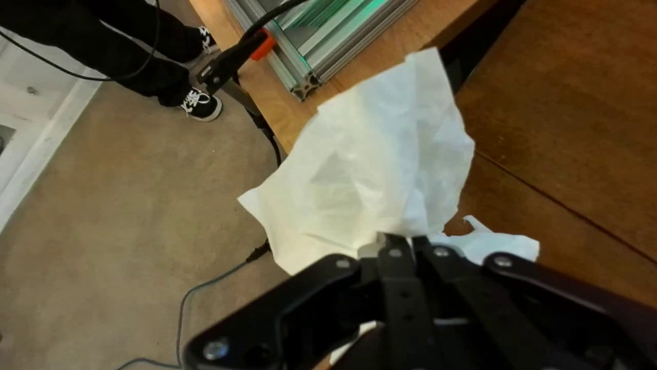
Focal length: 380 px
### What distance separates the spot at pixel (562, 202) from the camera?
31.2 centimetres

### What's the camera depth reading for the spot at pixel (161, 317)?
144.4 centimetres

### need distance the spot at pixel (559, 76) to the napkin seen at (359, 154)
28.1 centimetres

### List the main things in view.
White napkin, black gripper, wooden table, metal frame, clamp, cables, person's legs and shoes

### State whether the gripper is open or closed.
Closed on something

### Seen from the camera, which is farther off, the spot at pixel (226, 288) or the napkin seen at (359, 154)?
the spot at pixel (226, 288)

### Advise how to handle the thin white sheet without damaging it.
Pinch it gently and move it slowly, since it looks thin and could tear.

